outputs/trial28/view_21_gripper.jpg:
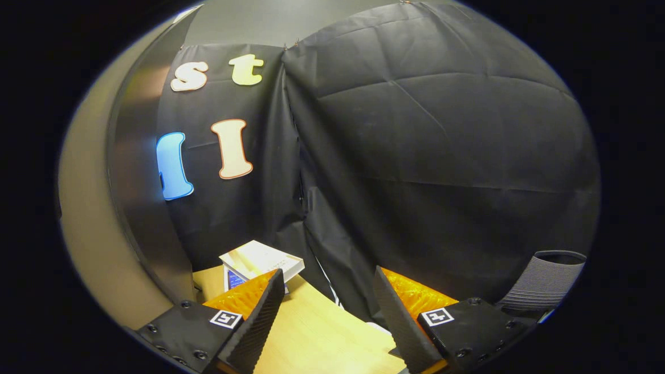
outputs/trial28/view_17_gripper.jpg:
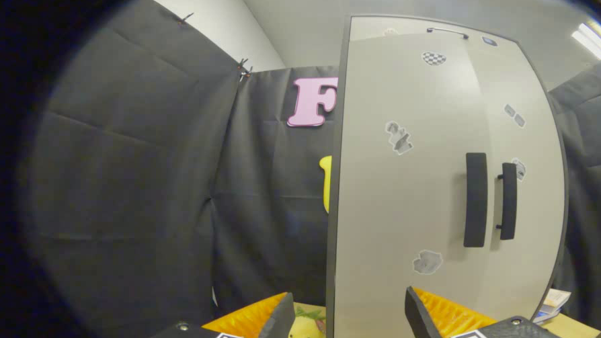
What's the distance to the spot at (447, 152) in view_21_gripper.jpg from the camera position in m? 0.415 m or so.
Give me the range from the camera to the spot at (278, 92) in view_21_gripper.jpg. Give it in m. The camera is 0.836 m from the spot at (278, 92) in view_21_gripper.jpg.
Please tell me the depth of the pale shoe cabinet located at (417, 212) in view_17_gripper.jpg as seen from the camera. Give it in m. Its depth is about 0.307 m.
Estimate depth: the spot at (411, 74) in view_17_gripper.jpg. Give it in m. The camera is 0.358 m from the spot at (411, 74) in view_17_gripper.jpg.
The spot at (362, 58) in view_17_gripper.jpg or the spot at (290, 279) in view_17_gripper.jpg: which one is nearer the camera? The spot at (362, 58) in view_17_gripper.jpg is nearer the lens.
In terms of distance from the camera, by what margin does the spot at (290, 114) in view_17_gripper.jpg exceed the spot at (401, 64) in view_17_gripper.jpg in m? The spot at (290, 114) in view_17_gripper.jpg sits 0.707 m further back.
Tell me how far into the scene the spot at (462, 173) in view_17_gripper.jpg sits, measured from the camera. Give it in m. Close to 0.288 m.
